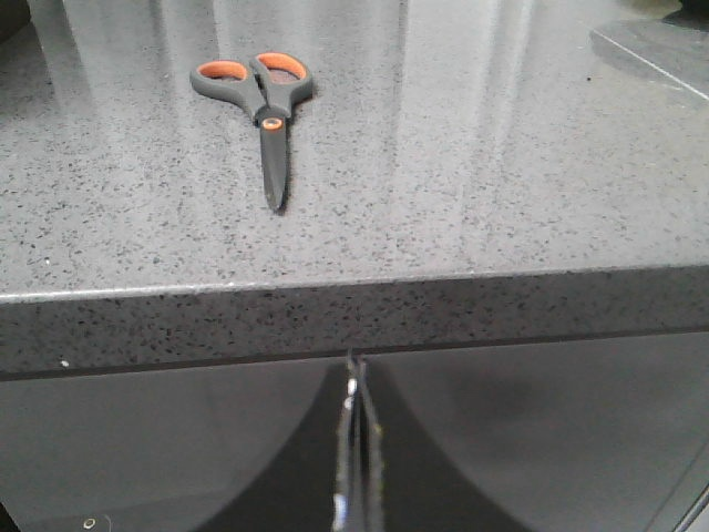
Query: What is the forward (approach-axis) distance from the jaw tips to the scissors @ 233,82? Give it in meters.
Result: 0.270 meters.
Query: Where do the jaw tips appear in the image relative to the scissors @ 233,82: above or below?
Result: Below.
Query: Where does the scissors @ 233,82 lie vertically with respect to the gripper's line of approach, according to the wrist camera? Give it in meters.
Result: Up 0.051 meters.
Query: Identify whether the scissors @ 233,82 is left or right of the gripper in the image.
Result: Left.
